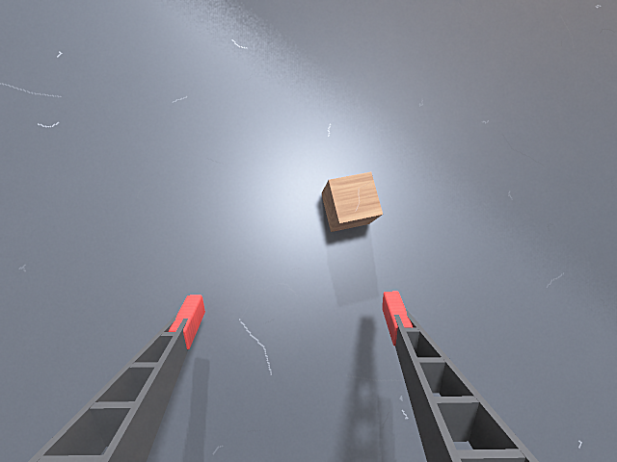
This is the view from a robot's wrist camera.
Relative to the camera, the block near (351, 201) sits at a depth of 7.1 inches.
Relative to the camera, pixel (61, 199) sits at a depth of 7.3 inches.
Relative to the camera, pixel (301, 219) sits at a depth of 7.9 inches.
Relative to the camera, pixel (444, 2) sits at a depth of 9.6 inches.
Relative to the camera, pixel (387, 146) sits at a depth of 8.5 inches.
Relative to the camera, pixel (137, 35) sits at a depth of 8.3 inches.
